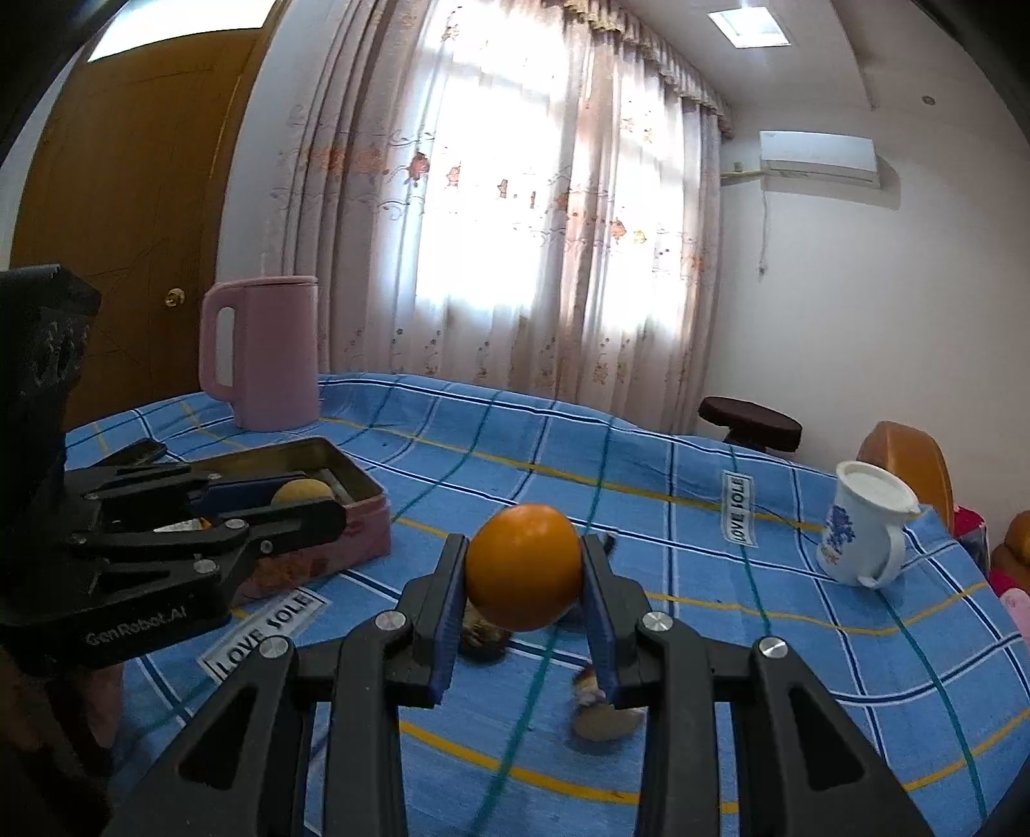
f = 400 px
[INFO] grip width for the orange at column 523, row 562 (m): 0.032
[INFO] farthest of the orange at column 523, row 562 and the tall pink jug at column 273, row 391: tall pink jug
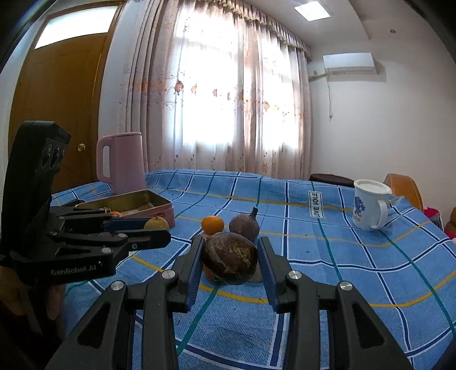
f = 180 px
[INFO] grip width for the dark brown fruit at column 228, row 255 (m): 0.036
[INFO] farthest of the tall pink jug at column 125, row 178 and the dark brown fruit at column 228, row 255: tall pink jug
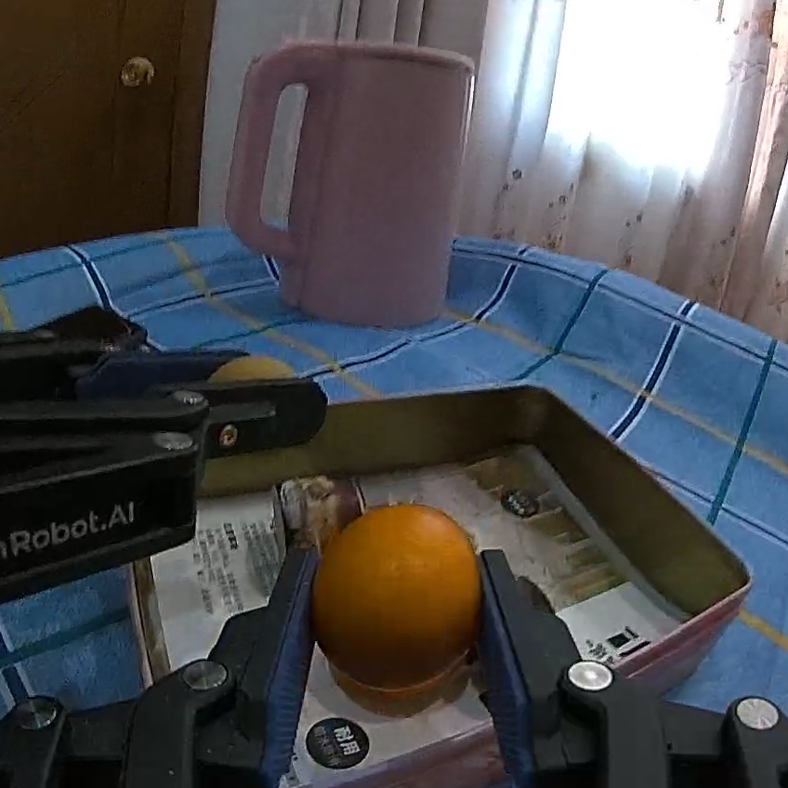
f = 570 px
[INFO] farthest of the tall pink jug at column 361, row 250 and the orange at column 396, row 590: tall pink jug
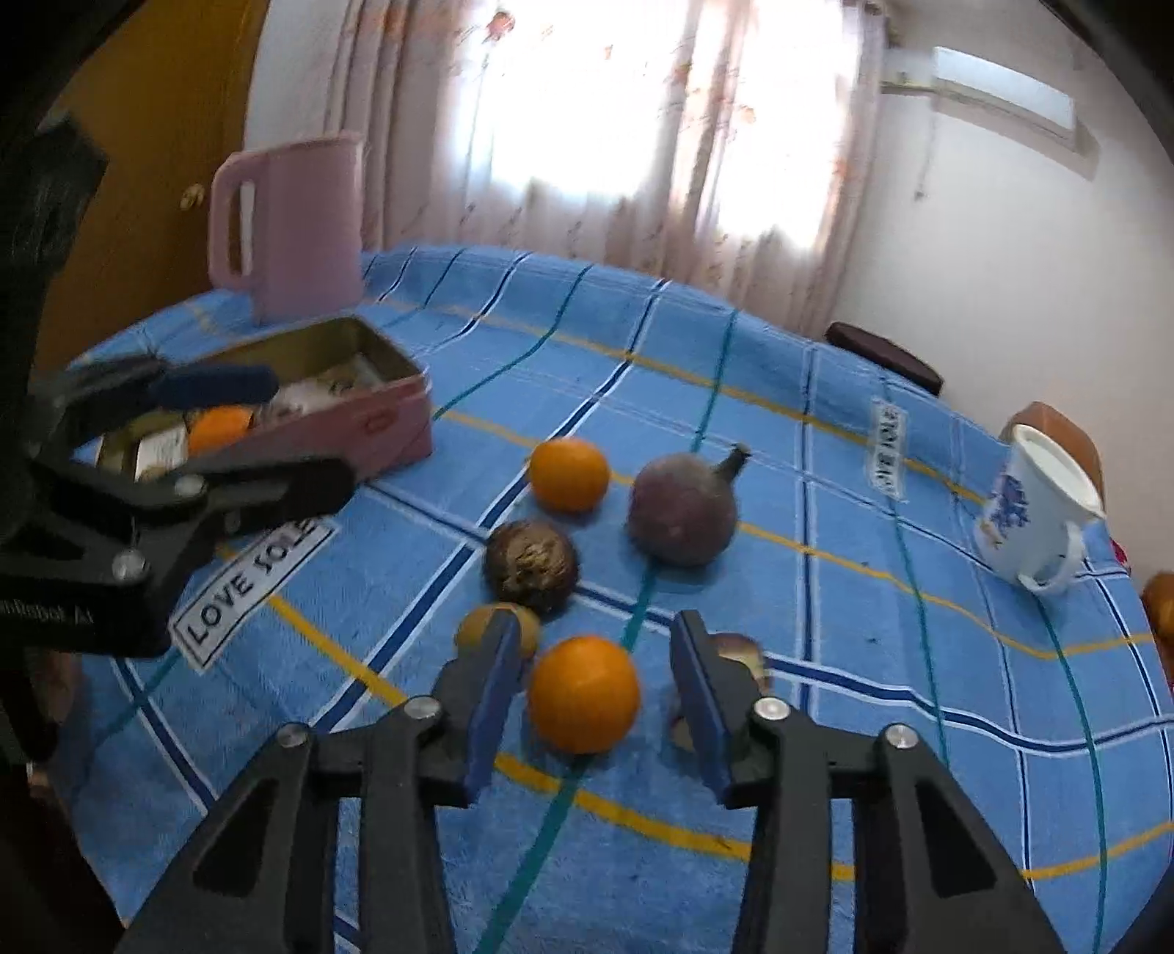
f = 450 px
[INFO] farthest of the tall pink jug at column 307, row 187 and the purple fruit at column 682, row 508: tall pink jug
